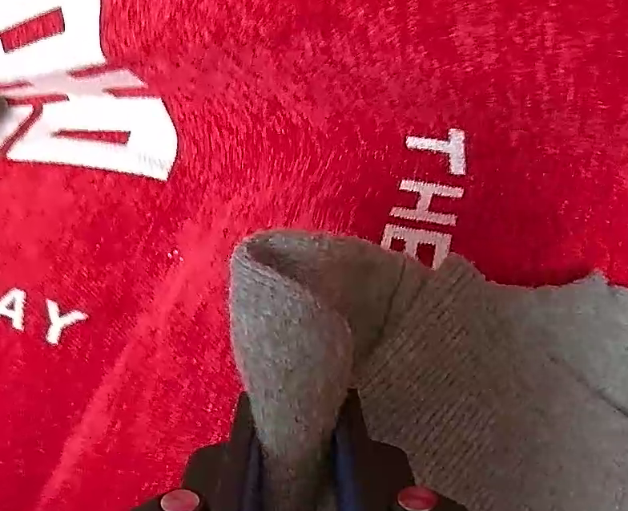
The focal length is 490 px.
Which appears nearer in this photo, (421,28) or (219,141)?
(421,28)

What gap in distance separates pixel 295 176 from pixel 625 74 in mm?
188

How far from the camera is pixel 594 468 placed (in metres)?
0.142

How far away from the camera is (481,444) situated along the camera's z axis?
0.483ft

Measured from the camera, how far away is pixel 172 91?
29.4cm

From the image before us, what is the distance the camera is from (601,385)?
0.545ft

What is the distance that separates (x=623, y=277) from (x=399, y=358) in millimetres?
123

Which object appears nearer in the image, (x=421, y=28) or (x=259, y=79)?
(x=421, y=28)

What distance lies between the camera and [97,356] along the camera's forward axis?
0.864 feet

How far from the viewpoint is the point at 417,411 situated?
0.147 m

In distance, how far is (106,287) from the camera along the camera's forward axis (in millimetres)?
285

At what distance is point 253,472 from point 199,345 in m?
0.147

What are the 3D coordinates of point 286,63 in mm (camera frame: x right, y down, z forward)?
(-12, -90, 219)

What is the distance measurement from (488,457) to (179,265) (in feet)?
0.685

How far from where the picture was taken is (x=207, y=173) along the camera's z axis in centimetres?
32.2

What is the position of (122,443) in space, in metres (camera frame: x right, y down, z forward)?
(-0.093, 0.091, 0.215)

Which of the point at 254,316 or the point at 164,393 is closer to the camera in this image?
the point at 254,316

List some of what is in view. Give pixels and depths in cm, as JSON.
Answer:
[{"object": "grey garment", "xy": [585, 457], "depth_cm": 14.6}]
